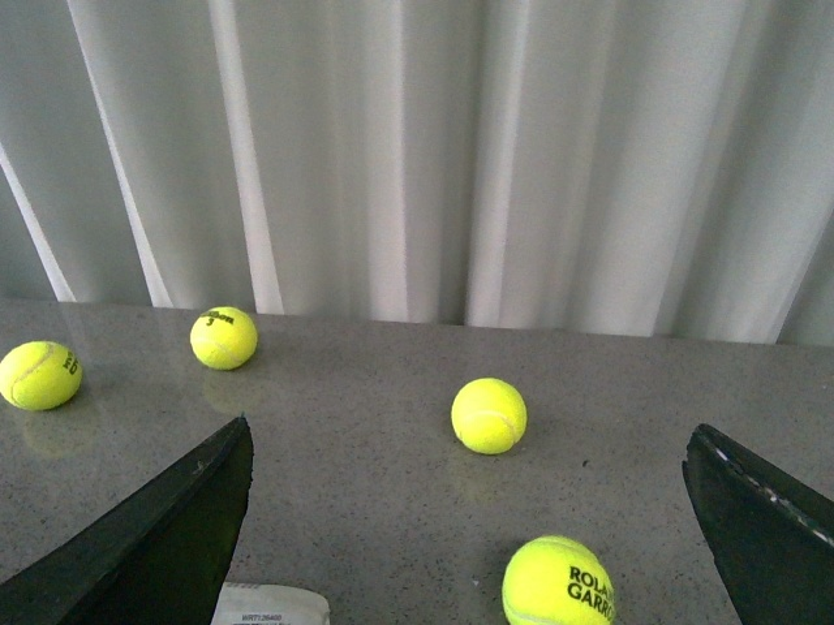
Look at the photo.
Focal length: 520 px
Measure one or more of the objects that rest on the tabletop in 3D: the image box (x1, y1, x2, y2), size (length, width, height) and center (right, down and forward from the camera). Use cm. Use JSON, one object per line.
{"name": "yellow tennis ball", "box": [451, 378, 526, 454], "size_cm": [6.5, 4.1, 6.5], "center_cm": [6.3, 10.2, 46.2]}

